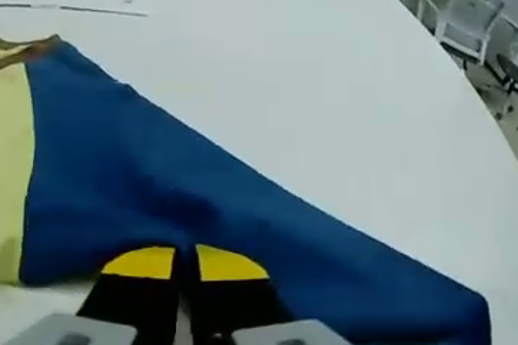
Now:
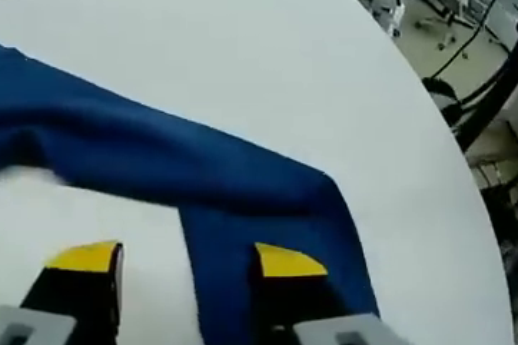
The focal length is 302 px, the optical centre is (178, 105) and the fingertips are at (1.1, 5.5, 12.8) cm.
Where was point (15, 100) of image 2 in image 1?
[132, 162]
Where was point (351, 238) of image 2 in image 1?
out of view
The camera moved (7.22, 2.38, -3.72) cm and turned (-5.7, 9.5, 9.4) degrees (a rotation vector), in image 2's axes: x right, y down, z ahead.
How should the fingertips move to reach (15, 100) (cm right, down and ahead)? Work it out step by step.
Match in image 1: (132, 162)
Lens distortion: too large to triangulate
Depth by eye ≈ 20.0 cm
Right of the camera ≈ -12.1 cm
Down from the camera ≈ -0.3 cm
Offset = (right, down, depth) - fingertips = (-12.1, -0.3, 20.0) - (1.1, 5.5, 12.8) = (-13.2, -5.8, 7.2) cm
Would closing now pinch that exact spot? no
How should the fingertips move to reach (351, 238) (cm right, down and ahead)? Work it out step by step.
Match in image 1: out of view, so can't triangulate
Depth by eye ≈ 13.3 cm
Right of the camera ≈ 9.3 cm
Down from the camera ≈ 7.2 cm
Offset = (right, down, depth) - fingertips = (9.3, 7.2, 13.3) - (1.1, 5.5, 12.8) = (8.2, 1.7, 0.5) cm
Would closing now pinch that exact spot? no
